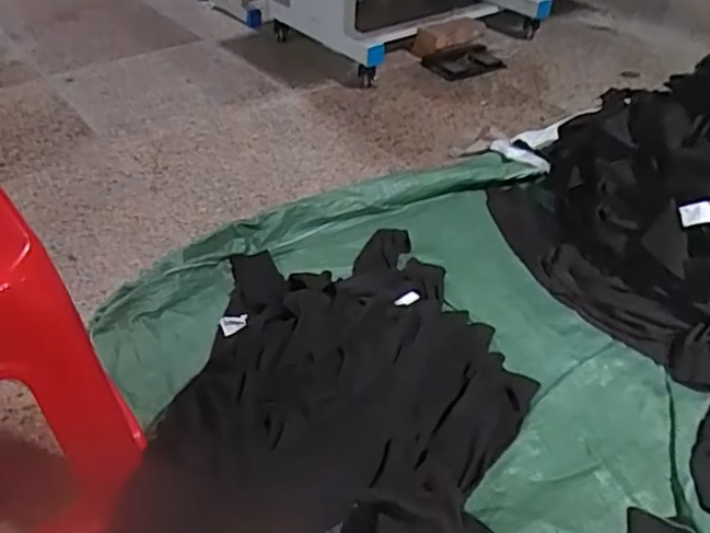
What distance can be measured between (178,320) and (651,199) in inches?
34.42

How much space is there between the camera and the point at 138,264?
1.250 meters

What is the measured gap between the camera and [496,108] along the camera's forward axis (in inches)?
72.70

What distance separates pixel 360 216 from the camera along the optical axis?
4.590 ft

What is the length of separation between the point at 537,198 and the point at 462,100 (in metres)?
0.491

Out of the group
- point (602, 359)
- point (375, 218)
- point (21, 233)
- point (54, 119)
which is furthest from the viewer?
point (54, 119)

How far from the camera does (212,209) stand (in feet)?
4.618

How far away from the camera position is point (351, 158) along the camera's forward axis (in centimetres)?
165.8

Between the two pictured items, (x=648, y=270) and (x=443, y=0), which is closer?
(x=648, y=270)

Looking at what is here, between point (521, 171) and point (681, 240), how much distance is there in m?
0.441

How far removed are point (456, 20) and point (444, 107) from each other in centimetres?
53.3

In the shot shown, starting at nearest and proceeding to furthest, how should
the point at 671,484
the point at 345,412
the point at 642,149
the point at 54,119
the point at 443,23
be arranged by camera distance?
the point at 345,412
the point at 671,484
the point at 642,149
the point at 54,119
the point at 443,23

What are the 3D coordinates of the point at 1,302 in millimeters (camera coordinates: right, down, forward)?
(-317, 33, 542)

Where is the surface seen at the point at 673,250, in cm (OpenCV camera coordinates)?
(54.0, -2.9, 116.7)

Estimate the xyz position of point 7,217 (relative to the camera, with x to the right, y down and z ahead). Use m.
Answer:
(-0.333, -0.047, 0.578)

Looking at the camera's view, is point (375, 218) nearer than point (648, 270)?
No

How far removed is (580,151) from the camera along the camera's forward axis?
57.55 inches

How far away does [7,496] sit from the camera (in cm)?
86.8

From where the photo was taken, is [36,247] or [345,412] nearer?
[36,247]

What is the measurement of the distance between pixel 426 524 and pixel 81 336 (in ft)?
1.167

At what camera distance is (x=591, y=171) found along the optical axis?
1.357 meters

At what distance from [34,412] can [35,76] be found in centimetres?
112.6

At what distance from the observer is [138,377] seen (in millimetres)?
1049
